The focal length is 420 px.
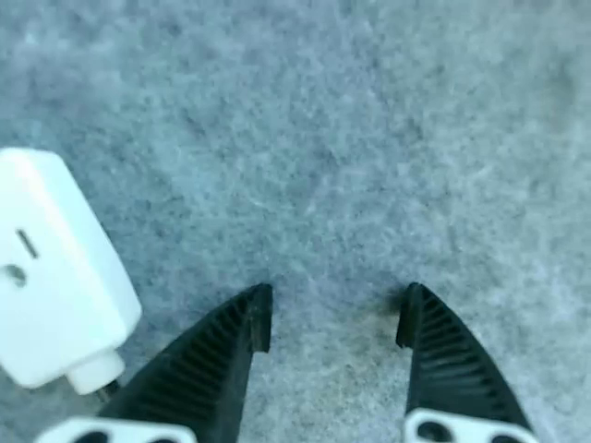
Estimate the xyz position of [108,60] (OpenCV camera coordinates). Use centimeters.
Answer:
(-4.6, -3.7, 9.7)

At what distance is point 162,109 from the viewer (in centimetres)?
10.0

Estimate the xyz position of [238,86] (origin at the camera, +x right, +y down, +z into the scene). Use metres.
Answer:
(-0.017, -0.033, 0.102)

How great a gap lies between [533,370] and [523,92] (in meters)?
0.081

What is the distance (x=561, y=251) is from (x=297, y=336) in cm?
8.0

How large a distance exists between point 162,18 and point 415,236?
0.083m

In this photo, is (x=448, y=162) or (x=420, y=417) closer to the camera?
(x=420, y=417)

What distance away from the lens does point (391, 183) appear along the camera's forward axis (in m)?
0.111

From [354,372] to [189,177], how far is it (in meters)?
0.069

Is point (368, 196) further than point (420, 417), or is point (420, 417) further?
point (368, 196)

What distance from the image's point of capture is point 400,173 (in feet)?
0.364

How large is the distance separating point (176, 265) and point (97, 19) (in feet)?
0.196

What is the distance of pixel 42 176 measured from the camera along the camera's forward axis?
3.72 inches

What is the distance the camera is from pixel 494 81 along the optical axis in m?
0.113

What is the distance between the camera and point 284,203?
0.107m

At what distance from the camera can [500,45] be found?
112mm

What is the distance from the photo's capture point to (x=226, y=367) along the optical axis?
87 mm

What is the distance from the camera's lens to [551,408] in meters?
0.127

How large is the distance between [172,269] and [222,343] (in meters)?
0.025

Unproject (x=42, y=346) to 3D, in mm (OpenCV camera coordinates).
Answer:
(-61, 29, 96)
